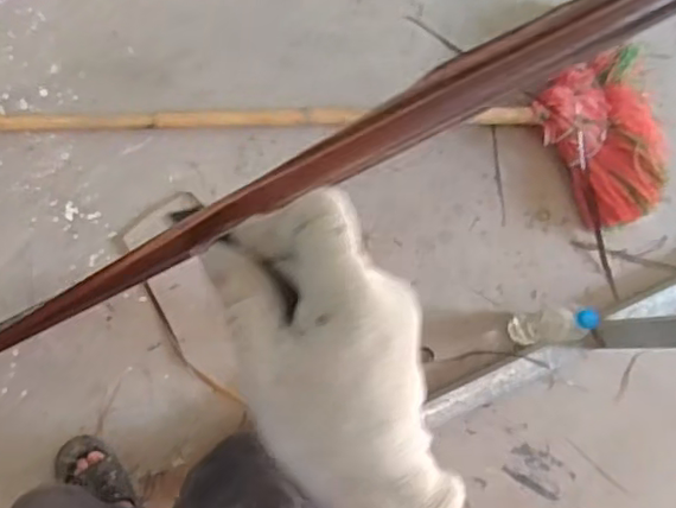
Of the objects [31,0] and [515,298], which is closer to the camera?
[31,0]

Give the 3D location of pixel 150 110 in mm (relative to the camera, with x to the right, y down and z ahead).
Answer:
(-343, -259, 1301)

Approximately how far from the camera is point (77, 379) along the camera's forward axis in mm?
1148

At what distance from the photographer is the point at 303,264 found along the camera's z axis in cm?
27.1

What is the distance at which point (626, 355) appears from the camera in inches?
55.94

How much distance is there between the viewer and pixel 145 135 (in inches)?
49.74

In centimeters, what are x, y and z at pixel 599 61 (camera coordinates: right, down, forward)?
(47.5, -35.0, 142.3)

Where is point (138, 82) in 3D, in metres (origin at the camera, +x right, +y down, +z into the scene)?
(-0.358, -0.305, 1.279)

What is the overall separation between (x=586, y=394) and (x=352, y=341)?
1232mm

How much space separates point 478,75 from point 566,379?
1.147m

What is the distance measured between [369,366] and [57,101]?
44.26 inches

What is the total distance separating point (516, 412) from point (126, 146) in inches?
33.49

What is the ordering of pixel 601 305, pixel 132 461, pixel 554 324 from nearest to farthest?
1. pixel 132 461
2. pixel 554 324
3. pixel 601 305

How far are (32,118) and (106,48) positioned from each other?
17.5 centimetres

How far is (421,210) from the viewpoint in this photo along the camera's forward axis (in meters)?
1.350

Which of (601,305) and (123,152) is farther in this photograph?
(601,305)

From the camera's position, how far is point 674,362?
1435 mm

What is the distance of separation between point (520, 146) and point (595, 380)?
458 mm

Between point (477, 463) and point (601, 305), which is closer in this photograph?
point (477, 463)

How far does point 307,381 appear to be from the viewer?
25.8 centimetres

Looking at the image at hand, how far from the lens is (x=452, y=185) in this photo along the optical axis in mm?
1361

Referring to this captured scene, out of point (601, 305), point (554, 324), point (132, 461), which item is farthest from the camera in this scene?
point (601, 305)

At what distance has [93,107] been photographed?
124.8 cm
